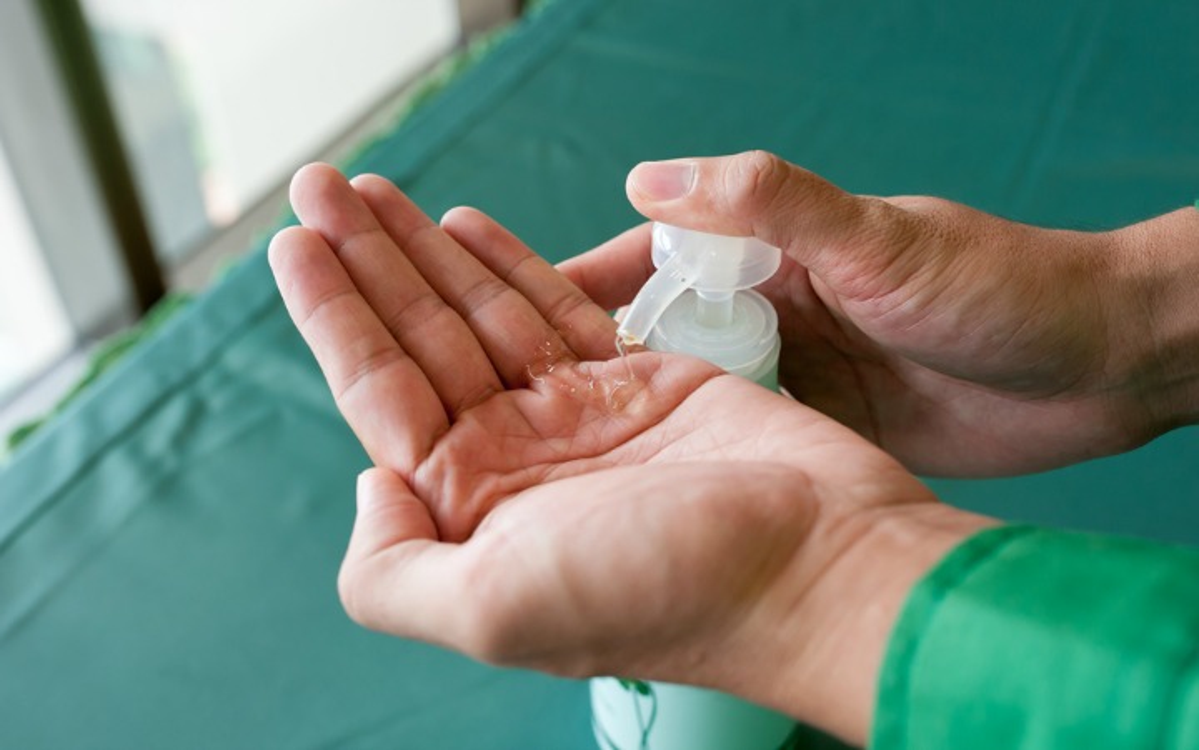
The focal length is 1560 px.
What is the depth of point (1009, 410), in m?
0.48
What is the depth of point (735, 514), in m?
0.34
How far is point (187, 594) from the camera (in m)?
0.45
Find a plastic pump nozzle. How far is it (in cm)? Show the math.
Position in the image: (696, 274)
Edges: (616, 330), (771, 245)
Span in the image = sqrt((771 - 616)^2 + (330 - 245)^2) = 177 px
Physical span ≈ 4.5 cm
Distance from the camera = focal length * physical span / span in the image = 1560 * 4.5 / 177 = 39.7 cm
